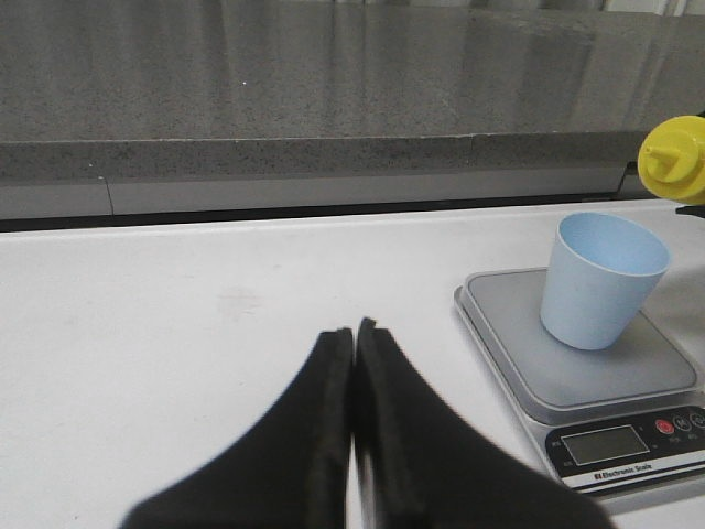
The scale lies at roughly 14.9 inches from the camera.
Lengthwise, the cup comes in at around 3.9 inches.
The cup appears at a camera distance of 14.9 inches.
